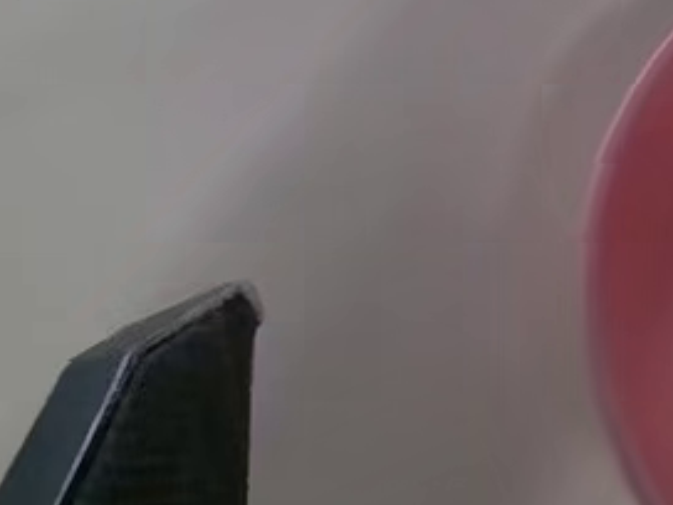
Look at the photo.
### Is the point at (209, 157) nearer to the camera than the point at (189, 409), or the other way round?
the point at (189, 409)

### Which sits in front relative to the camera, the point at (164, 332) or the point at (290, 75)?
the point at (164, 332)

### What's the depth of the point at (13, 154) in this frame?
20.4 centimetres

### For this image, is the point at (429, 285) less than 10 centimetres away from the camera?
no

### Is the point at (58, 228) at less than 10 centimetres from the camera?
no

